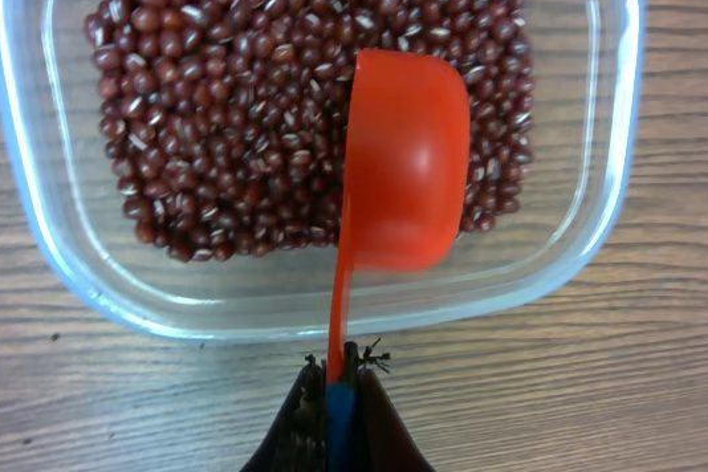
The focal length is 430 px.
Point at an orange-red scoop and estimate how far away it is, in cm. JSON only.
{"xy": [409, 114], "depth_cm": 10.6}
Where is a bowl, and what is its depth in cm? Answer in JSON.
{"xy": [245, 298], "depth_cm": 18.7}
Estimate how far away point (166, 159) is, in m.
0.130
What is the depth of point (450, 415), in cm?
21.9
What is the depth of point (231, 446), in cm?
20.3
